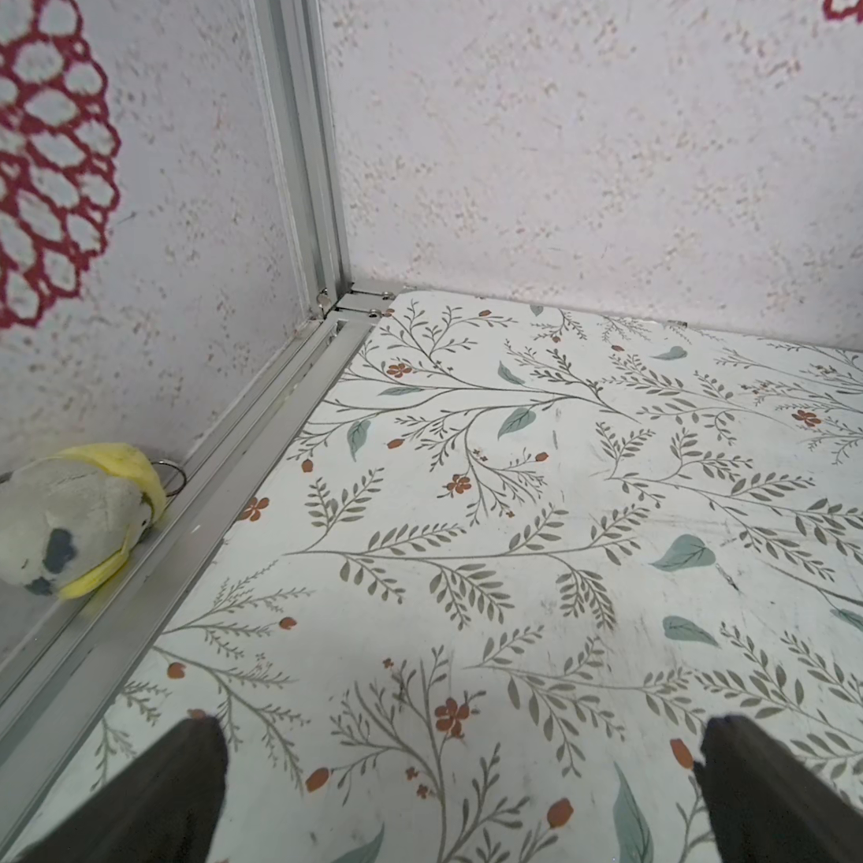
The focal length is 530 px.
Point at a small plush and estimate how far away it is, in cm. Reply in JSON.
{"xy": [65, 516], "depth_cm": 24.1}
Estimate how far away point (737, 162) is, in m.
0.365
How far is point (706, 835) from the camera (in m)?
0.173
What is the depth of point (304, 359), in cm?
39.7
